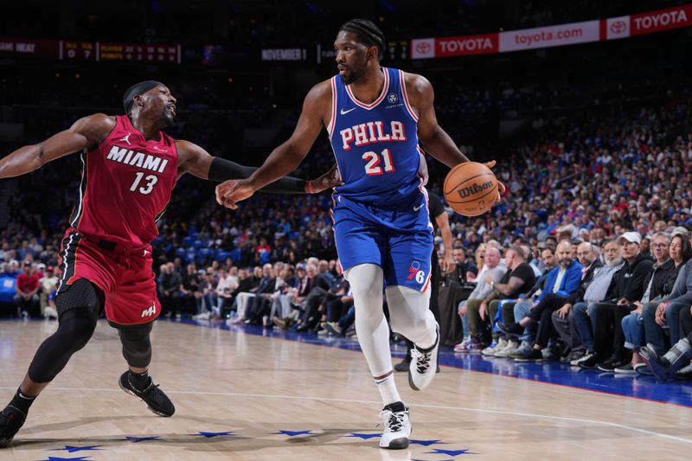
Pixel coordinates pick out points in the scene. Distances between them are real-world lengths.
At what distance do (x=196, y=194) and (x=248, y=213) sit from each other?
3.61 metres

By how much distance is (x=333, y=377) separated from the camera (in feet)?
25.5

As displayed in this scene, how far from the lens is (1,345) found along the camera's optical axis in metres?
10.9

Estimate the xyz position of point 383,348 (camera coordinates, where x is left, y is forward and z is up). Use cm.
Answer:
(-22, 453, -68)

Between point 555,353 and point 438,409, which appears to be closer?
point 438,409

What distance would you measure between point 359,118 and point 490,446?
1.95 metres

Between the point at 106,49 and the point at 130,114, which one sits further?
the point at 106,49

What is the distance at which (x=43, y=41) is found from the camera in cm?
3108

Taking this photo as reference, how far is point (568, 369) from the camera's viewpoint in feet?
28.3

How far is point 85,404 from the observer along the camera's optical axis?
18.7ft

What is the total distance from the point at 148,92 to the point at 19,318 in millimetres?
15599

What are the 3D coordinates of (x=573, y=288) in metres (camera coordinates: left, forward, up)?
(-2.70, 9.31, -0.69)

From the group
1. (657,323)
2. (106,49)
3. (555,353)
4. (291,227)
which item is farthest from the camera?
(106,49)

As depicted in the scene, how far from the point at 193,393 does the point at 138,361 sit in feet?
4.96

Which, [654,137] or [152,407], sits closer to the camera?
[152,407]

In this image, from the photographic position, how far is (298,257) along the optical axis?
869 inches

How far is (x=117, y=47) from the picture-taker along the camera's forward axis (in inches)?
1248

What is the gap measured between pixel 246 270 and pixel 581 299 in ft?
36.0

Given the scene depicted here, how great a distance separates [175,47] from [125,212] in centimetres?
2908

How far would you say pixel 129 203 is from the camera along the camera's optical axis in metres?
4.68

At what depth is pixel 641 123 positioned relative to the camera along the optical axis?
75.7 ft

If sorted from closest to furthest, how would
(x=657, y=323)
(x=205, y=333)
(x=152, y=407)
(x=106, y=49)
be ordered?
(x=152, y=407) < (x=657, y=323) < (x=205, y=333) < (x=106, y=49)

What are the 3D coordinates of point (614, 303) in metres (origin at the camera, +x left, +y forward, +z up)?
(-2.95, 8.64, -0.80)
